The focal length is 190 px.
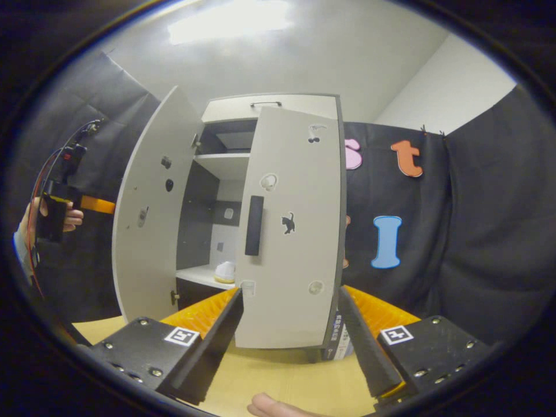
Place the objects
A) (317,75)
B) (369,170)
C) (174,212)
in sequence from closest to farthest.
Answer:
(174,212) < (369,170) < (317,75)

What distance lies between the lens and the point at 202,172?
2.230 feet

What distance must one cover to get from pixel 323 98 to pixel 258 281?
753 millimetres

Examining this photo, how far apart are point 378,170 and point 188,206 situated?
961mm

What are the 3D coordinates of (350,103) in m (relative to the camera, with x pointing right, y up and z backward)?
(0.897, 1.551, -1.892)

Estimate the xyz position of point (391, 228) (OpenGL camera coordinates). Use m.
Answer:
(0.593, -0.117, -0.837)

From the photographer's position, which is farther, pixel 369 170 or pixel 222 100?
pixel 369 170

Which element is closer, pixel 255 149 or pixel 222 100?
pixel 255 149

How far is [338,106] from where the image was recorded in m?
0.574

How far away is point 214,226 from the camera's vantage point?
802 mm

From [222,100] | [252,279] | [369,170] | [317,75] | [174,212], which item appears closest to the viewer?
[252,279]

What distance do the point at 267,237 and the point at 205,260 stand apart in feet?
1.473

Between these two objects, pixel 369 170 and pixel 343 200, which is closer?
pixel 343 200

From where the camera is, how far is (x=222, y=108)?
2.072ft

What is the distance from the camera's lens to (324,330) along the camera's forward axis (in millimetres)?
397

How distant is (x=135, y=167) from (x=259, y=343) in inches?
23.83

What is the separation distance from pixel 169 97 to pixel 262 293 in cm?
66.7

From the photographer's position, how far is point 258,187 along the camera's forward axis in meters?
0.463

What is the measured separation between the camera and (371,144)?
954mm

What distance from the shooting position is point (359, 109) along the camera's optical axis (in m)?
1.971

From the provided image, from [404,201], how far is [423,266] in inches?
17.28

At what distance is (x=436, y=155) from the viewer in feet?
2.596

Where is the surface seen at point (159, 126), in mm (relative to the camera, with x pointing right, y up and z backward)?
(-328, 254, -382)
